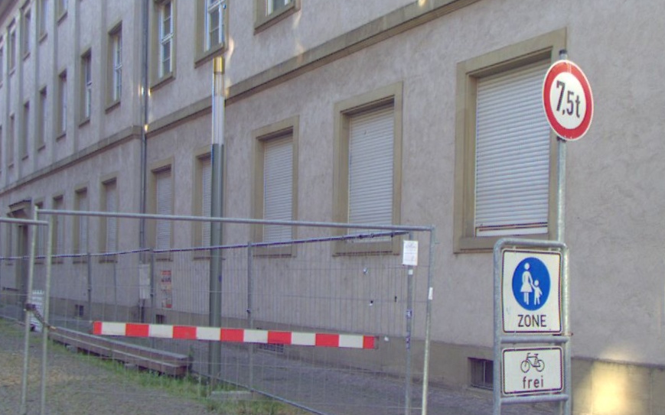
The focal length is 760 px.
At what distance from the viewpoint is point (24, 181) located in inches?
1181

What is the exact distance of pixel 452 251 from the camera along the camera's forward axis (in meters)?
10.2

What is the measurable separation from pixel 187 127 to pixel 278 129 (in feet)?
13.4

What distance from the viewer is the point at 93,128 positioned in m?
22.5

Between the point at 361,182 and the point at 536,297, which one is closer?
the point at 536,297

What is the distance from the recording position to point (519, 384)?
5.46 meters

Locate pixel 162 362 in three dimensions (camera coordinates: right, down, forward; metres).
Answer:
(-2.62, 2.28, 11.33)

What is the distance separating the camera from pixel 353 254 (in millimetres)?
11986

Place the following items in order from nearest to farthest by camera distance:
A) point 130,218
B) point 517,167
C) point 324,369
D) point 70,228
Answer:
point 517,167, point 324,369, point 130,218, point 70,228

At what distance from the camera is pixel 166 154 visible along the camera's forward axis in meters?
18.5

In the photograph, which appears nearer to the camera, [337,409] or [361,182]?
[337,409]

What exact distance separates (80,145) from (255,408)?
58.3 ft

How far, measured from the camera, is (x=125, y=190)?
2000 centimetres

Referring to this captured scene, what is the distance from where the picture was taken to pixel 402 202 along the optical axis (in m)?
11.1

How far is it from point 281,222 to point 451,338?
4.96m

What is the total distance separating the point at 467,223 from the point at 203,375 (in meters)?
4.46

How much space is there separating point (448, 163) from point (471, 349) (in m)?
2.40

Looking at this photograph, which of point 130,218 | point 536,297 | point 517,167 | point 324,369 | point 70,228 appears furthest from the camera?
point 70,228

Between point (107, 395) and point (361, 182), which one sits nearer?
point (107, 395)

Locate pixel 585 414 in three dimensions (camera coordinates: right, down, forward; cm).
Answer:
(271, 216, 833)

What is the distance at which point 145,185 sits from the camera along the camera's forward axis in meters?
19.5

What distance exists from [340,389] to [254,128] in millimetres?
6244

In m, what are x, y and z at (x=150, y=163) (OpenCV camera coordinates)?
(-4.69, -1.07, 19.33)
